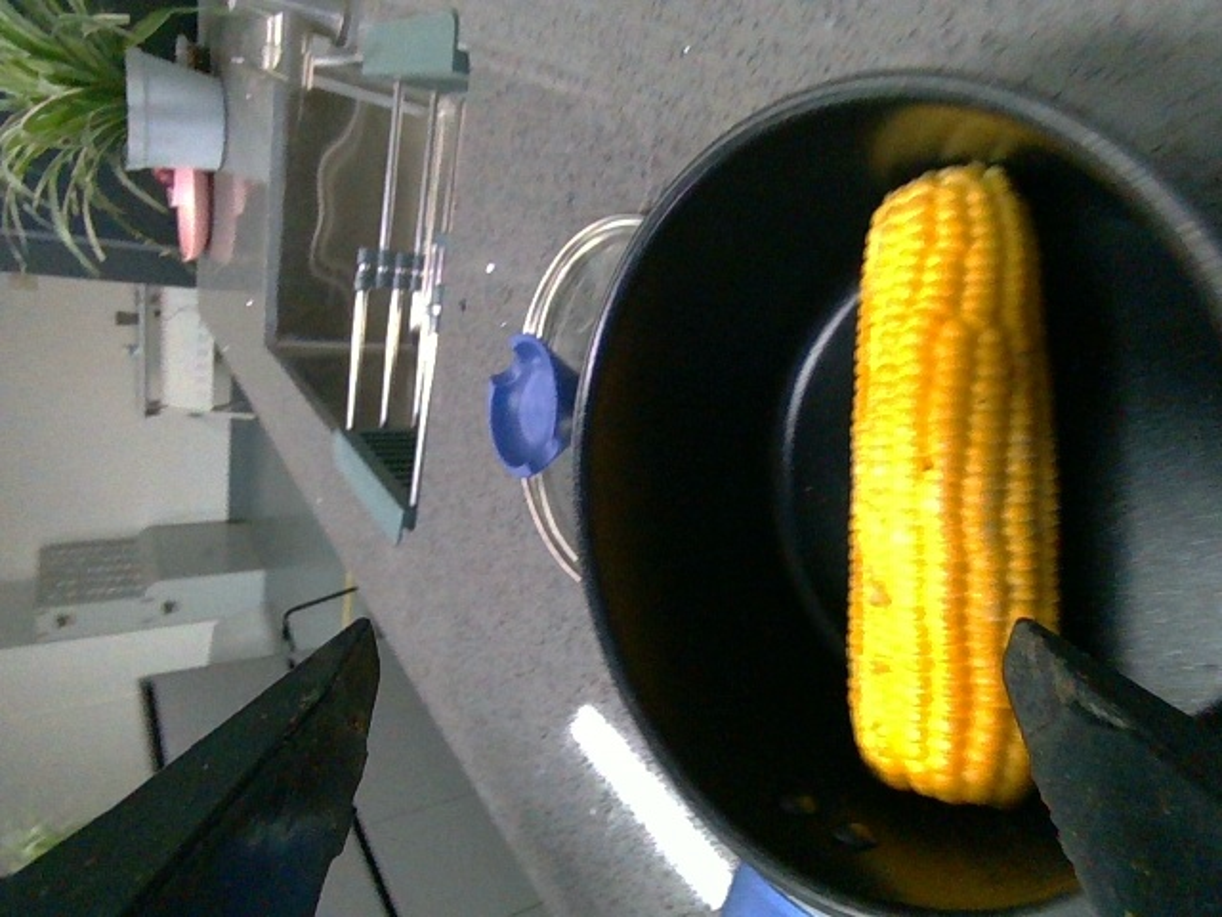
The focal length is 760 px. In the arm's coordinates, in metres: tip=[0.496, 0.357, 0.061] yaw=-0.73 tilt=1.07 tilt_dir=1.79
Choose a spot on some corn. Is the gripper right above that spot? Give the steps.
Corn: pixel (951, 526)
Going straight down, the gripper lands at: (1139, 574)
Offset right in the image ~ -0.020 m
Offset up in the image ~ 0.012 m
Image right, in the arm's axes = (cos(yaw), sin(yaw)) = (cos(-0.73), sin(-0.73)) = (0.745, -0.667)
Image up, in the arm's axes = (-sin(yaw), cos(yaw)) = (0.667, 0.745)
Move = offset right * image right + offset up * image up = -0.020 * (0.745, -0.667) + 0.012 * (0.667, 0.745) = (-0.007, 0.022) m
Target = tip + move = (0.496, 0.357) + (-0.007, 0.022) = (0.489, 0.379) m
Distance to move = sqrt((-0.007)**2 + 0.022**2) = 0.023 m
Lined up (within 0.02 m)? 0.023 >= 0.02, so no
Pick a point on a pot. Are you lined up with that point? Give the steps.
Pot: pixel (715, 396)
Going straight down, the gripper lands at: (1139, 574)
Offset right in the image ~ -0.103 m
Offset up in the image ~ 0.047 m
Image right, in the arm's axes = (cos(yaw), sin(yaw)) = (cos(-0.73), sin(-0.73)) = (0.745, -0.667)
Image up, in the arm's axes = (-sin(yaw), cos(yaw)) = (0.667, 0.745)
Move = offset right * image right + offset up * image up = -0.103 * (0.745, -0.667) + 0.047 * (0.667, 0.745) = (-0.045, 0.104) m
Target = tip + move = (0.496, 0.357) + (-0.045, 0.104) = (0.451, 0.461) m
Distance to move = sqrt((-0.045)**2 + 0.104**2) = 0.113 m
Lined up (within 0.02 m)? 0.113 >= 0.02, so no
